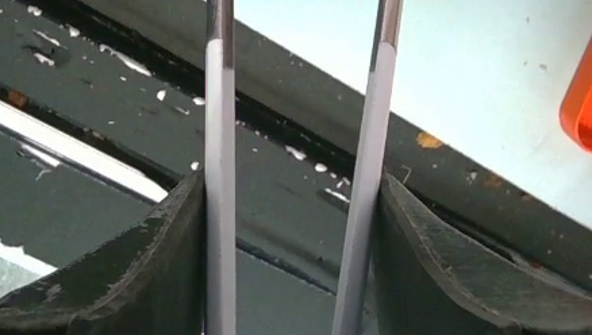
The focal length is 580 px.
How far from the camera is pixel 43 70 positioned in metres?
0.257

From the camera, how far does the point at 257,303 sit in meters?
0.316

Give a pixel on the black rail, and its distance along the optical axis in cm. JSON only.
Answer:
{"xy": [58, 41], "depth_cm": 25.2}

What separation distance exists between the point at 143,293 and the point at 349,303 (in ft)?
0.218

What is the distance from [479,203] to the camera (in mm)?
302

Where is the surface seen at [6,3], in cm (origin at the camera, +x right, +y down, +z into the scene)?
(-12.4, -7.0, 24.3)

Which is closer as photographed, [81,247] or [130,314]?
[130,314]

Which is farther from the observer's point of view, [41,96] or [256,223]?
[256,223]

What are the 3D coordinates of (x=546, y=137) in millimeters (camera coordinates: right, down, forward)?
(123, -15, 285)

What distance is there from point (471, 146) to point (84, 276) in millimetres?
232

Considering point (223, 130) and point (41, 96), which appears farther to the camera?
point (41, 96)

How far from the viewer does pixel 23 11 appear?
245mm

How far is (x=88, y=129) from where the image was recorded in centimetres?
27.3

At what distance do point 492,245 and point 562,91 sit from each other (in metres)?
0.090

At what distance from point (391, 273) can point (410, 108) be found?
0.169 metres

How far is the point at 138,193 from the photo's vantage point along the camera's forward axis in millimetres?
286

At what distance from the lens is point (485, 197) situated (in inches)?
11.85

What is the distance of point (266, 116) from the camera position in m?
0.278
